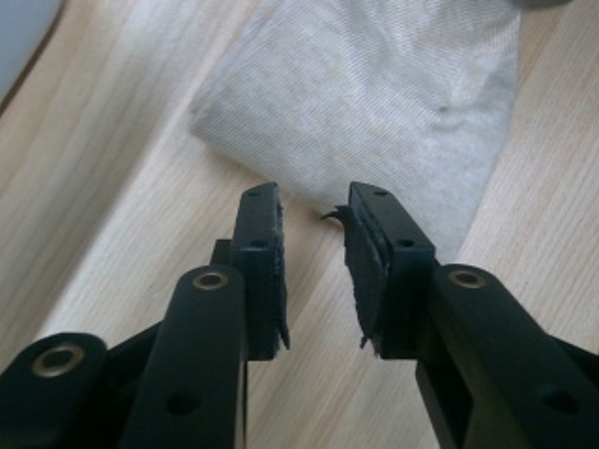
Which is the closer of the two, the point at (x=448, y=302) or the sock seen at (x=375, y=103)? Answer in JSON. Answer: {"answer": "point at (x=448, y=302)"}
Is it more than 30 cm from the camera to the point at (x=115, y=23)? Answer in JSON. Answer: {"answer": false}
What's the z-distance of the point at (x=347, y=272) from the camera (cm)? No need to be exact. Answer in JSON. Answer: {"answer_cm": 13}
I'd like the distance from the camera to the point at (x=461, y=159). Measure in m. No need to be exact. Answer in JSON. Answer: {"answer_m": 0.12}
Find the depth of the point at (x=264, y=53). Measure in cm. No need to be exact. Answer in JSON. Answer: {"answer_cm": 10}
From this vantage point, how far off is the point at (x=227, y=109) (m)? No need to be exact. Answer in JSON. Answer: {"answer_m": 0.10}
